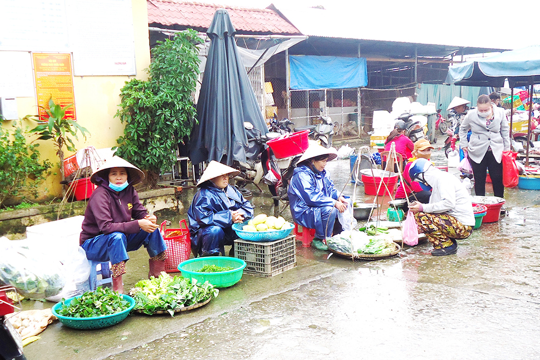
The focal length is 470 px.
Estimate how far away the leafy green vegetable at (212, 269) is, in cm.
435.9
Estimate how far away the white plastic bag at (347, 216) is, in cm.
551.6
